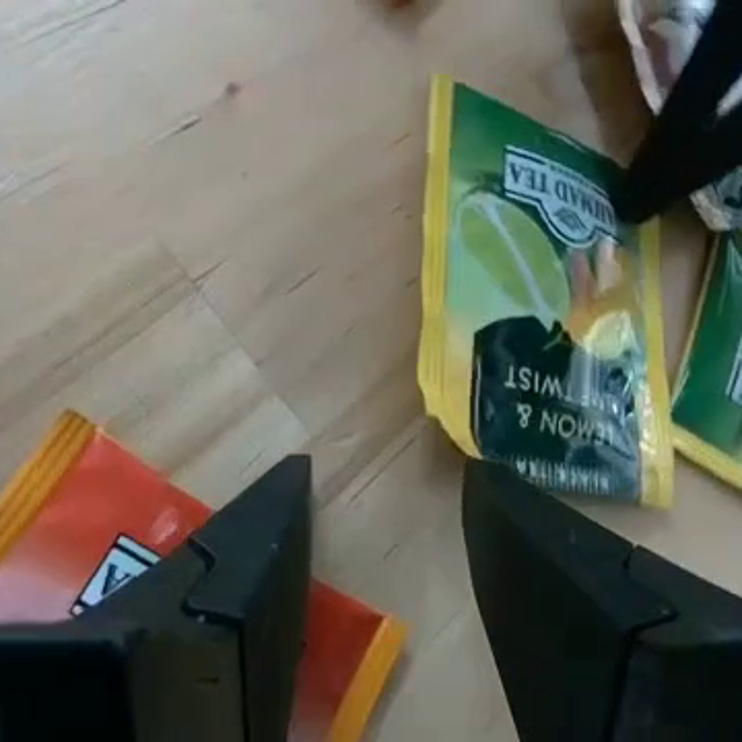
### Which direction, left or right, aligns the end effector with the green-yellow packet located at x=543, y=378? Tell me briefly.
Right.

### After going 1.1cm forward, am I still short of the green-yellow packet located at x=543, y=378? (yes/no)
yes

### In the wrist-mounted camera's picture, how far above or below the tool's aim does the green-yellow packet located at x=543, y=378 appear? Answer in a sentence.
It's 1.1cm up.

